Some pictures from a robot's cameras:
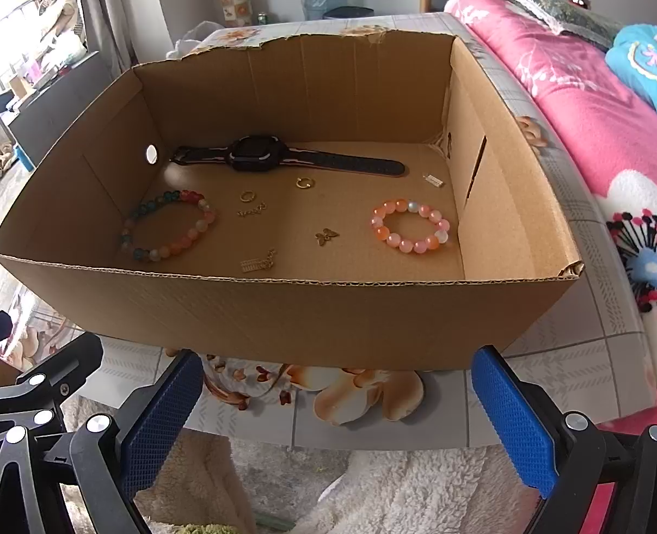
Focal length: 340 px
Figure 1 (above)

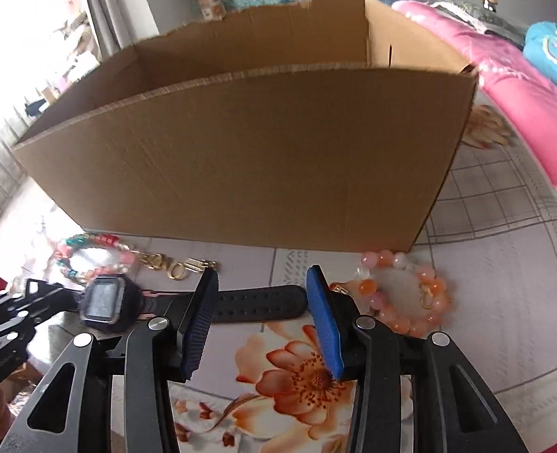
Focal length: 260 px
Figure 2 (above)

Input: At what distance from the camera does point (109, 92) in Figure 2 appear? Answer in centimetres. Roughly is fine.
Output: 23 centimetres.
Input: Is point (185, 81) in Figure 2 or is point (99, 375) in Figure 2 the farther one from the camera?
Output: Point (185, 81) in Figure 2.
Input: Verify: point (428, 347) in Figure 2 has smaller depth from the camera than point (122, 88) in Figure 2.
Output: Yes.
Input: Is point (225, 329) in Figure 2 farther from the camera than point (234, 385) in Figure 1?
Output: No.
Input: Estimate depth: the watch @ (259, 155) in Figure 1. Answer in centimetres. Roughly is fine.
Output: 27 centimetres.
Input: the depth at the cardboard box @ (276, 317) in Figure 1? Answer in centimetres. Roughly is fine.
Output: 12 centimetres.
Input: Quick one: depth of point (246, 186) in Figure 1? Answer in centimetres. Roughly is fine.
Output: 27 centimetres.
